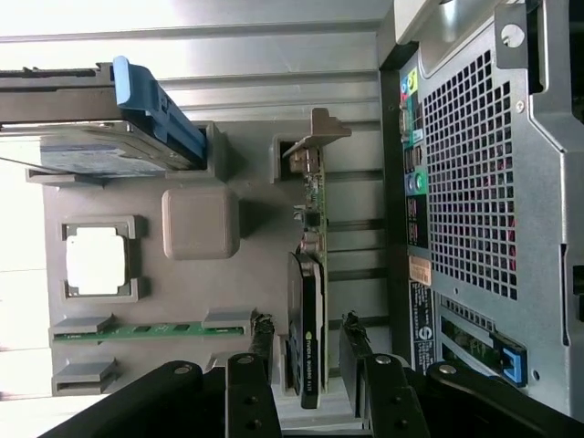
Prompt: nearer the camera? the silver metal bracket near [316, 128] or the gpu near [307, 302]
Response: The silver metal bracket

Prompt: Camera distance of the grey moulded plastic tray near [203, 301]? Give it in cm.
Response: 28.3 centimetres

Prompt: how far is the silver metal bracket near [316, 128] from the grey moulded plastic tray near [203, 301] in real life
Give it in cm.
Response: 18.0 centimetres

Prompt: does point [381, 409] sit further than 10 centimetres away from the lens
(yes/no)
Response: No

